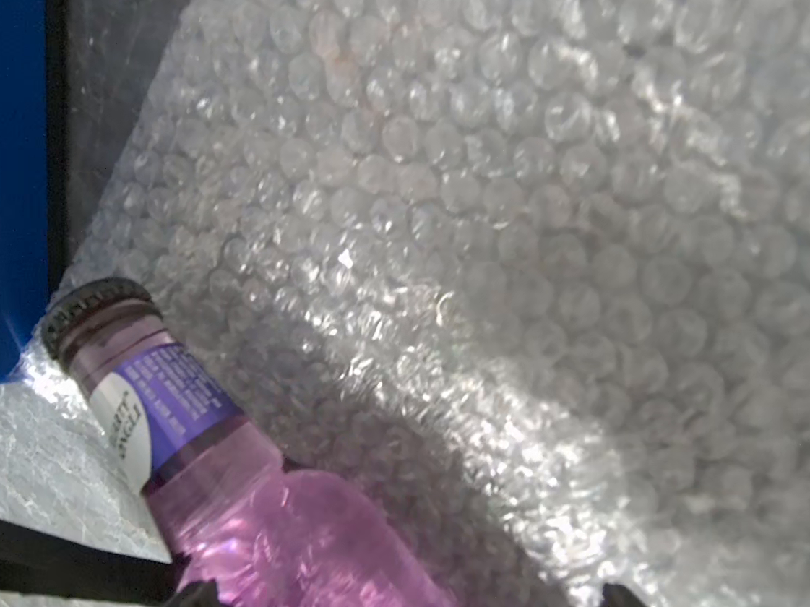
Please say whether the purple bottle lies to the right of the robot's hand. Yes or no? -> no
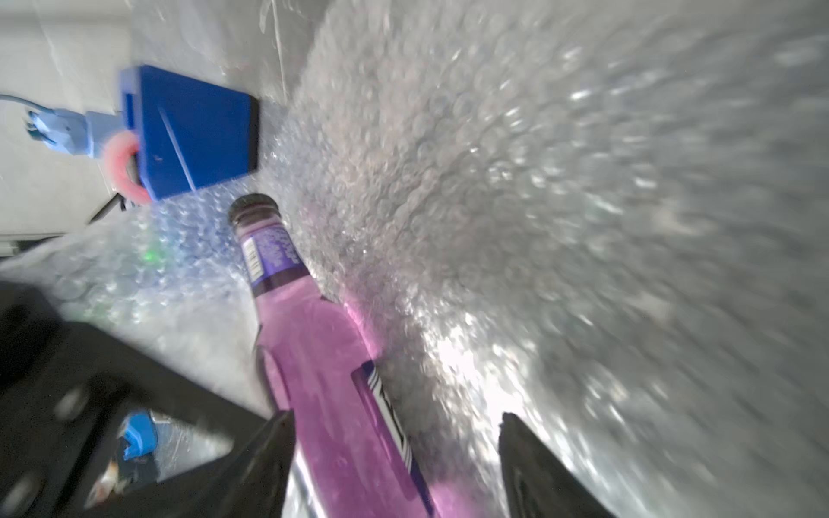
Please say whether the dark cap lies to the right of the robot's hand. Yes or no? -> no
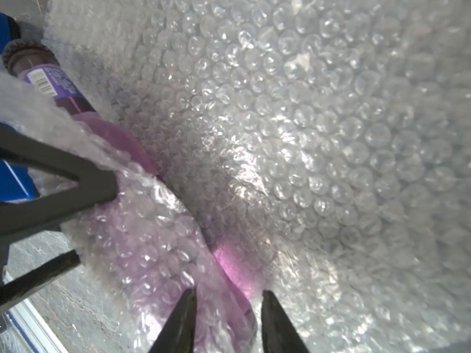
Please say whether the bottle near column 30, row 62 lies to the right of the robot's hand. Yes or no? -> no
